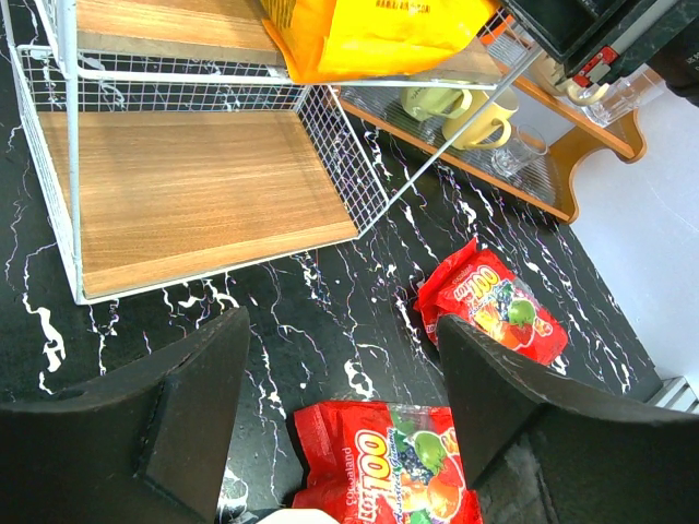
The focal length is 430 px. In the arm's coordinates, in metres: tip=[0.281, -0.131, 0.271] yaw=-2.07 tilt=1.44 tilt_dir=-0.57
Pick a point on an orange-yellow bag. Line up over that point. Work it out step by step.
Orange-yellow bag: at (331, 40)
Going straight down, the gripper lands at: (198, 437)
Error right in the image ≈ -0.022 m (measured parallel to the ground, though from here the point appears right of the landing spot)
Error up in the image ≈ 0.116 m
Image right, in the arm's axes = (cos(yaw), sin(yaw)) = (cos(-2.07), sin(-2.07)) = (-0.479, -0.878)
Image up, in the arm's axes = (-sin(yaw), cos(yaw)) = (0.878, -0.479)
Move = error right × image right + error up × image up = -0.022 × (-0.479, -0.878) + 0.116 × (0.878, -0.479) = (0.112, -0.036) m
Goal = tip + move = (0.281, -0.131) + (0.112, -0.036) = (0.393, -0.167) m
Length of the move = √(0.112² + (-0.036)²) = 0.118 m
Already lined up (within 0.02 m)? 0.118 ≥ 0.02, so no
